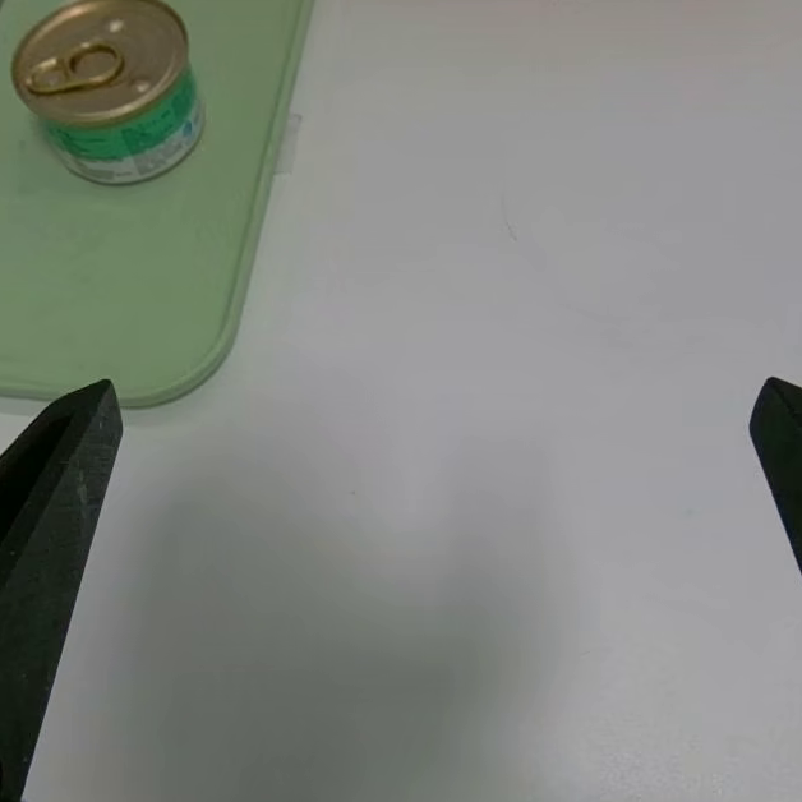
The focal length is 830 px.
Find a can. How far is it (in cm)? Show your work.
Location: (102, 58)
Edges: (31, 110), (190, 70)
Apparent size = √((190 - 31)² + (110 - 70)²) = 164 px
Real size ≈ 5.9 cm
Distance = focal length × real size / apparent size = 830 × 5.9 / 164 = 29.9 cm
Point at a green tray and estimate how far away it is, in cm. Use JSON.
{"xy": [5, 279], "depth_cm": 30.8}
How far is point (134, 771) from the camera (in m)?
0.236
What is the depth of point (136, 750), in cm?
23.9
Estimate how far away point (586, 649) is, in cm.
24.1
